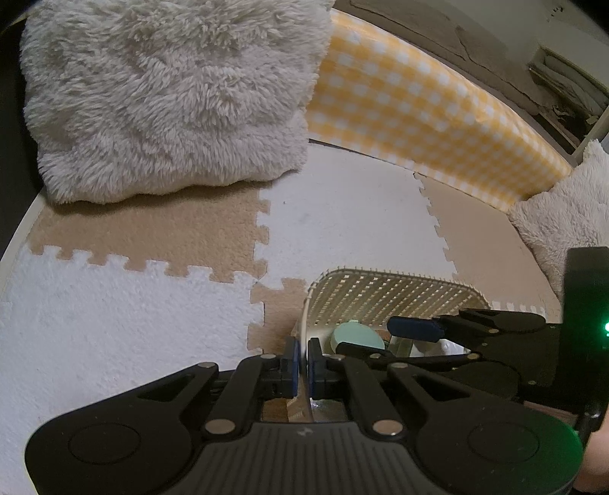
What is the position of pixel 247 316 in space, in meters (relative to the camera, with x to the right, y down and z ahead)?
(-0.053, 0.037, 0.264)

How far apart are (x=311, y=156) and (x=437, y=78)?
0.251m

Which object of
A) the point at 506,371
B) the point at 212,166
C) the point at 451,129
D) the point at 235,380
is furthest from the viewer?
the point at 451,129

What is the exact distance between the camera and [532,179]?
480 millimetres

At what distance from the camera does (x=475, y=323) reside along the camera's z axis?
0.182m

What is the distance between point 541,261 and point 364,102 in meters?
0.549

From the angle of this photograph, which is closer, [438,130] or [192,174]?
[192,174]

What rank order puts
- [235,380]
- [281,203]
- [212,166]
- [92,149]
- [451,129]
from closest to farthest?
[235,380]
[92,149]
[212,166]
[281,203]
[451,129]

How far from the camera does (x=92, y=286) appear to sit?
0.740ft

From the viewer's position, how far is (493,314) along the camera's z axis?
0.618 feet

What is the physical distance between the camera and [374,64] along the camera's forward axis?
1.047 feet

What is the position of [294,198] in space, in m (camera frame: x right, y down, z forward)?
(-0.012, -0.106, 0.370)

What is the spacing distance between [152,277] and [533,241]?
0.758 meters

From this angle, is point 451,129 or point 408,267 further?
point 451,129

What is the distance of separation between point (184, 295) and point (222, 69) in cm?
22.2

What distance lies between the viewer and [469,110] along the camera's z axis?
0.362 meters

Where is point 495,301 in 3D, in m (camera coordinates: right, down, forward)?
(0.314, 0.039, 0.389)

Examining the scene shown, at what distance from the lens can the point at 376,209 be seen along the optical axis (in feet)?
1.340

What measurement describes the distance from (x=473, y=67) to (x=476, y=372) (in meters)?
1.782

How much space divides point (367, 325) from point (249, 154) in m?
0.224

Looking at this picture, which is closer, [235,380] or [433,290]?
[235,380]

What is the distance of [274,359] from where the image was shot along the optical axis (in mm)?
111

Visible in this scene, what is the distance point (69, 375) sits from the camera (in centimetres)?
17.6
